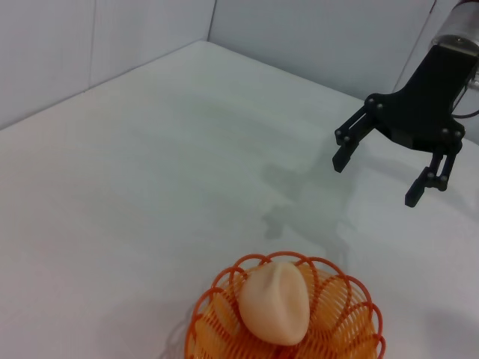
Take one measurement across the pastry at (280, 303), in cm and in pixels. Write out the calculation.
Physical size ≈ 5.3 cm
Edge pixels: (238, 303), (309, 303)
Apparent size = 309 − 238 = 71 px
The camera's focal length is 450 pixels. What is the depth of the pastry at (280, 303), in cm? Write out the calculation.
Depth = focal length × physical size / apparent size = 450 × 5.3 / 71 = 33.6 cm
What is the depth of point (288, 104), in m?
0.77
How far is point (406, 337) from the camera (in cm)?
41.4
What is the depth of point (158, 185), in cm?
50.3
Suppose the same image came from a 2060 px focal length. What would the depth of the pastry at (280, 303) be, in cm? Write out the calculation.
Depth = focal length × physical size / apparent size = 2060 × 5.3 / 71 = 153.8 cm
